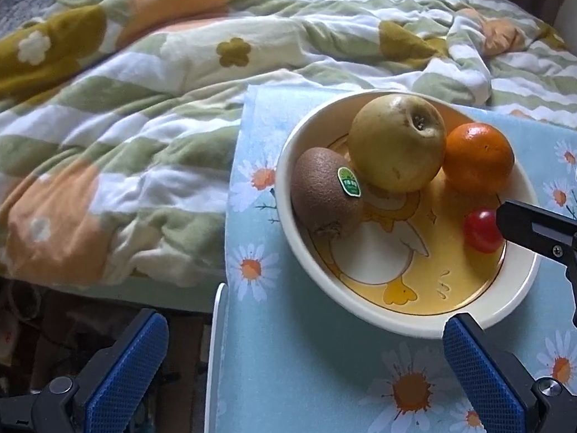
Once the picture is given a quarter turn to the left, is the kiwi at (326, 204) positioned lower or higher than the red tomato at (483, 237)?
A: higher
B: lower
B: lower
If a marble started at the orange at (477, 164) and rolled straight toward the left edge of the photo, would it cross the photo's centre line?
A: no
B: yes
B: yes
Pushing the orange at (477, 164) over toward the kiwi: left or right, camera view?
A: left
B: right
A: left
